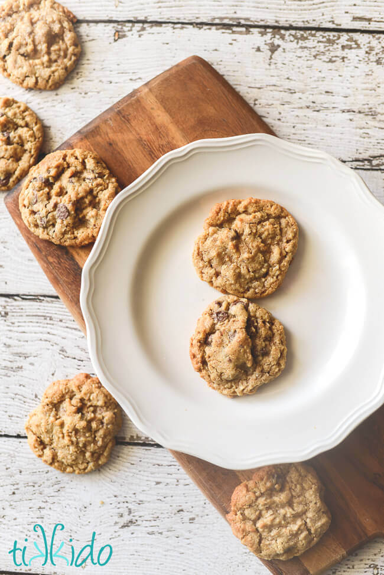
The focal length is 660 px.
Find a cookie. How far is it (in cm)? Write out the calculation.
Pixel: (246, 247)
Endpoints: (202, 279), (289, 214)
Size in the image = sqrt((289 - 202)^2 + (279 - 214)^2) = 109 px
True size ≈ 8.1 cm
Distance = focal length * true size / size in the image = 660 * 8.1 / 109 = 49.0 cm
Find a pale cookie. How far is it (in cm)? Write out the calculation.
Pixel: (280, 510)
Endpoints: (236, 536), (321, 486)
Size in the image = sqrt((321 - 236)^2 + (536 - 486)^2) = 99 px
True size ≈ 7.5 cm
Distance = focal length * true size / size in the image = 660 * 7.5 / 99 = 50.0 cm
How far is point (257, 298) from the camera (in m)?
0.49
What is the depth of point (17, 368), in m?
0.54
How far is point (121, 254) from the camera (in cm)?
49.2
